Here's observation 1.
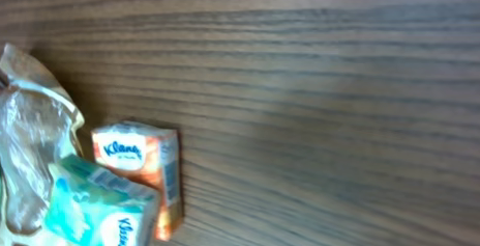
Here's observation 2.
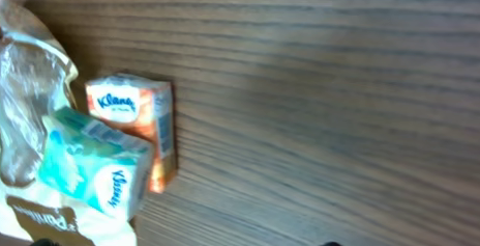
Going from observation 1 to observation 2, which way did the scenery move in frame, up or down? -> up
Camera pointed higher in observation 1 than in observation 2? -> yes
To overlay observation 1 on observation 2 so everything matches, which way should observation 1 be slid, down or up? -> up
